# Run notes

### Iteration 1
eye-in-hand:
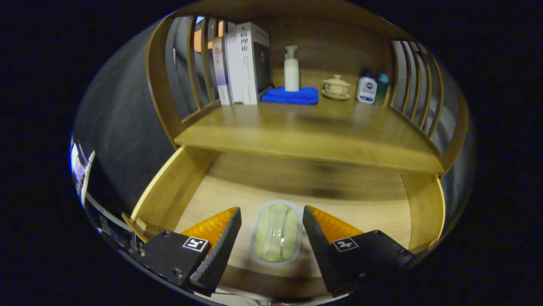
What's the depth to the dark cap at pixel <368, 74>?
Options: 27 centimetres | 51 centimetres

27 centimetres


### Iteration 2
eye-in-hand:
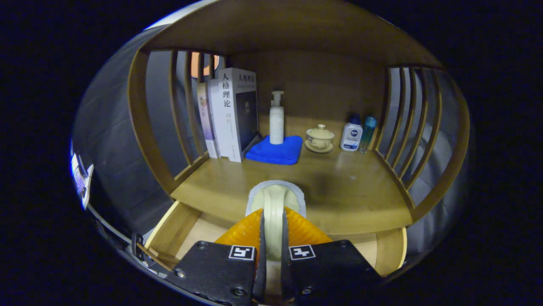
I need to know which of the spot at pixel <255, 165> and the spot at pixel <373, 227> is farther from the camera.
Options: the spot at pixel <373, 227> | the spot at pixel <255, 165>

the spot at pixel <255, 165>

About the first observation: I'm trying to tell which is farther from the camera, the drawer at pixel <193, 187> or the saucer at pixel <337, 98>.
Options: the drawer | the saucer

the saucer


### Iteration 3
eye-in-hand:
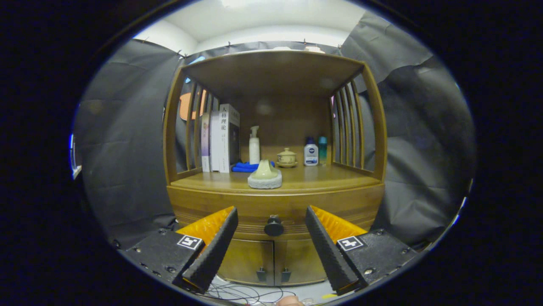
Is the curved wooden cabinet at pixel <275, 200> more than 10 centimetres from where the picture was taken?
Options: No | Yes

Yes

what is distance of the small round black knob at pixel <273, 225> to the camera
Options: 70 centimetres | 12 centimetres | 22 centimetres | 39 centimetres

22 centimetres

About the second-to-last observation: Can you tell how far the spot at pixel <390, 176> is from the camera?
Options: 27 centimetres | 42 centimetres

27 centimetres

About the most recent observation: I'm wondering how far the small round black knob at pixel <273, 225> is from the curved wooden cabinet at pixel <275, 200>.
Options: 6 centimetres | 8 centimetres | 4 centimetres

6 centimetres

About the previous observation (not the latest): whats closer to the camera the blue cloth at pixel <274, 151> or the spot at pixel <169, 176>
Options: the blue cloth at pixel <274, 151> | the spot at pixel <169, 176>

the spot at pixel <169, 176>

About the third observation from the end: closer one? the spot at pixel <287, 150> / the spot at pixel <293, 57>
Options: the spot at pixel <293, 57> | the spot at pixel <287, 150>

the spot at pixel <287, 150>

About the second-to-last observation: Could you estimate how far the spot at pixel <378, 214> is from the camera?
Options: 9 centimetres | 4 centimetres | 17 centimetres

17 centimetres

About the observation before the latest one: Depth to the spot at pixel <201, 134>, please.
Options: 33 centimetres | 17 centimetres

33 centimetres

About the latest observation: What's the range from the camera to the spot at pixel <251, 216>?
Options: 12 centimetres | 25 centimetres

25 centimetres

